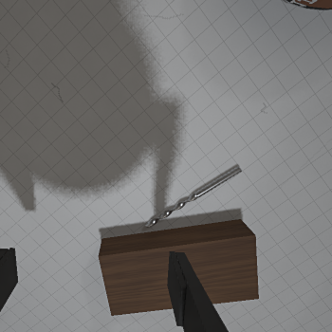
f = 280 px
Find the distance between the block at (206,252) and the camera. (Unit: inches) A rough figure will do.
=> about 6 inches
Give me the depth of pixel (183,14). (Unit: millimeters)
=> about 137 millimeters
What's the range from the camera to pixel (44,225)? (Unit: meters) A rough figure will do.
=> about 0.15 meters
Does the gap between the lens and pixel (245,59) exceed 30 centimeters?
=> no
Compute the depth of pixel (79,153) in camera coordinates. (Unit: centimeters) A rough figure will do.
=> about 15 centimeters
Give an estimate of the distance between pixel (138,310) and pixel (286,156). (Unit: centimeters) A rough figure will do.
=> about 12 centimeters
